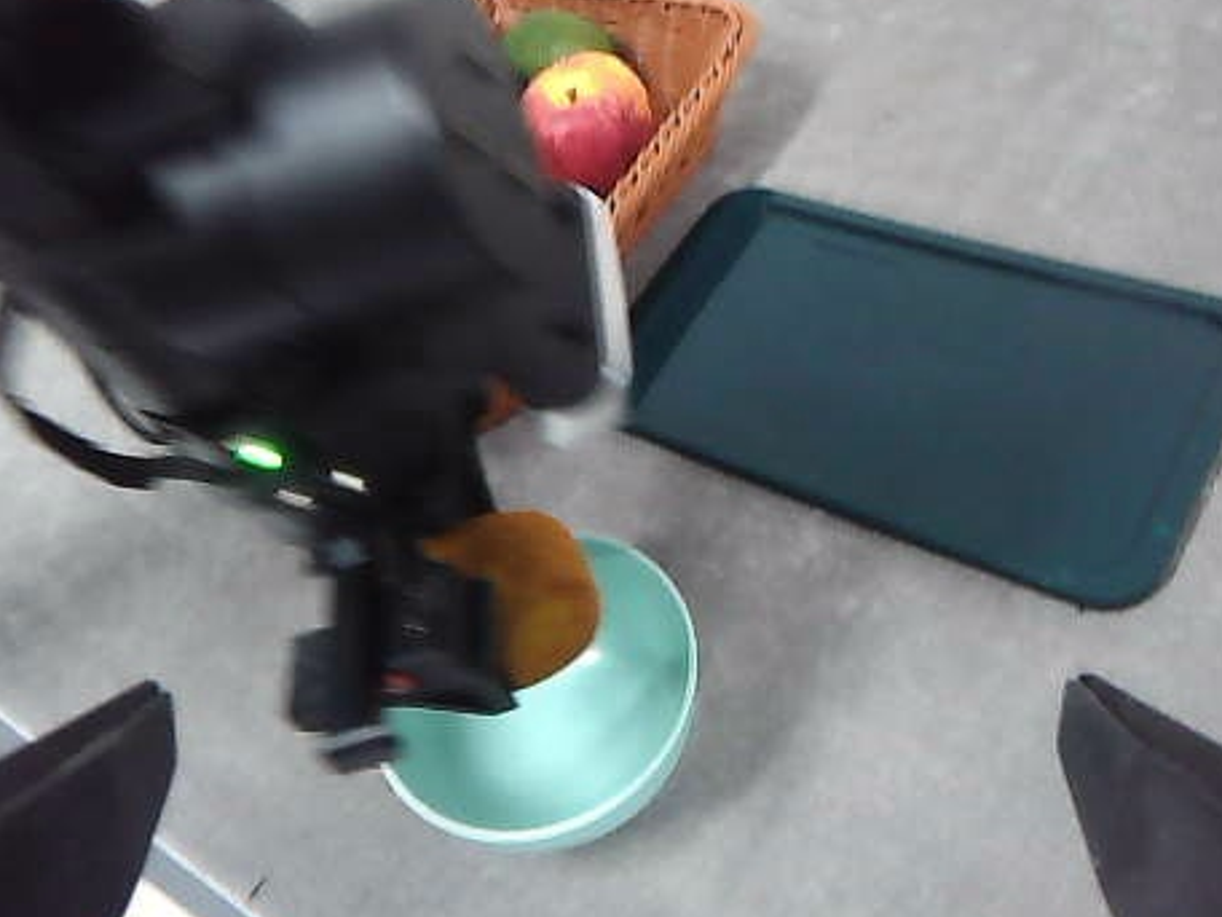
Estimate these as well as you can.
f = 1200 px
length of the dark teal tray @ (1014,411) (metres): 0.269
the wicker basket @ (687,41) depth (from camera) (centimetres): 65.2
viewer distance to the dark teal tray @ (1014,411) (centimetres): 51.3
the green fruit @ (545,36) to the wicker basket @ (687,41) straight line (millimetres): 77
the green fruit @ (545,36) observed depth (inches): 25.8
